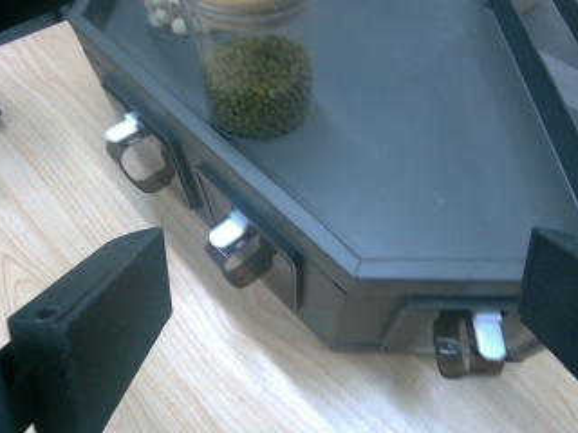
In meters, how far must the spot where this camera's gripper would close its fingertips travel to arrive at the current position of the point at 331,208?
0.090

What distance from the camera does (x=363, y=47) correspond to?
0.268 m

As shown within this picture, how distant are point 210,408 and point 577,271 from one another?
241 mm

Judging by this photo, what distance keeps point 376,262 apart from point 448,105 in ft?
0.431

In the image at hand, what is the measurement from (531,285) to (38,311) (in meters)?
0.098

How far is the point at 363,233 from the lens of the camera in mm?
193

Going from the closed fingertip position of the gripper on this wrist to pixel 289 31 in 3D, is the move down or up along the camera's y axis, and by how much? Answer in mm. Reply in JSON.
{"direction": "up", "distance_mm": 91}

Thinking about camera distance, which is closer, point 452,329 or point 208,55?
point 208,55

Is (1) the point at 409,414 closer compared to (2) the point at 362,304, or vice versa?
(2) the point at 362,304

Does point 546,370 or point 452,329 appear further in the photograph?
point 546,370

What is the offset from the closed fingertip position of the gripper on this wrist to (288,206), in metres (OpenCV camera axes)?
(-0.015, -0.011, 0.067)

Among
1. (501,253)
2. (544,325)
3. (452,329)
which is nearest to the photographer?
(544,325)

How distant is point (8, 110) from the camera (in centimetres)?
41.5

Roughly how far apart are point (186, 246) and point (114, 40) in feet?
0.521

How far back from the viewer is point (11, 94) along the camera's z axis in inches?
16.85

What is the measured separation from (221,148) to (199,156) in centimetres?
2.9

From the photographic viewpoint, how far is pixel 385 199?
0.203m

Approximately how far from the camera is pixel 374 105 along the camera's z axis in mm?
238

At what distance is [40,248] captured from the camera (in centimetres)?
32.9

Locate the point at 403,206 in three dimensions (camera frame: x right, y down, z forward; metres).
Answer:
(0.059, -0.005, 0.200)

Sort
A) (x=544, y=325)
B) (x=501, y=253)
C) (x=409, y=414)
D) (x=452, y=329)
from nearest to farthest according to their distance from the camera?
(x=544, y=325)
(x=501, y=253)
(x=452, y=329)
(x=409, y=414)

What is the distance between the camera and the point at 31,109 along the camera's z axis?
1.364 ft

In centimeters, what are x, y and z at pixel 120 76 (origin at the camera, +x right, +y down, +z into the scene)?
(-10.5, -8.7, 24.9)

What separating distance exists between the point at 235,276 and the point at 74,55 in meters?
0.381

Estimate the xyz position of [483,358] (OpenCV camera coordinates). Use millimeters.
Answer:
(89, 65, 175)

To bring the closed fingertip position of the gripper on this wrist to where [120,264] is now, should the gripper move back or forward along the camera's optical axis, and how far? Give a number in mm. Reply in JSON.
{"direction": "back", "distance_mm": 35}

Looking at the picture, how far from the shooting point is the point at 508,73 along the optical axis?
25.2 cm
